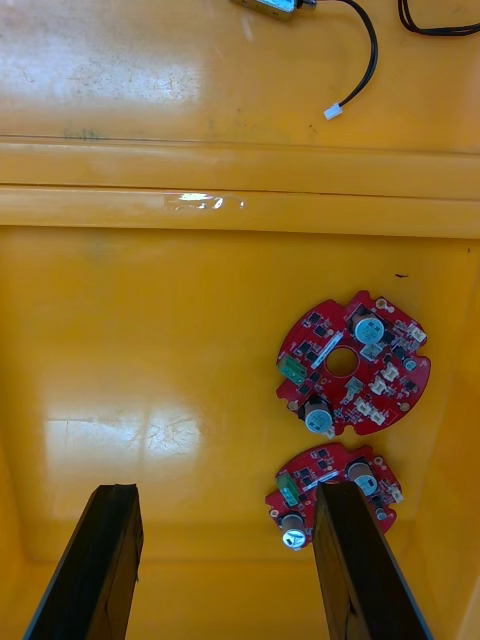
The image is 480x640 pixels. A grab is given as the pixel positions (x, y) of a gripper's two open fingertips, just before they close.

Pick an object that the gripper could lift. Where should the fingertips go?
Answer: [[334, 70], [376, 106]]

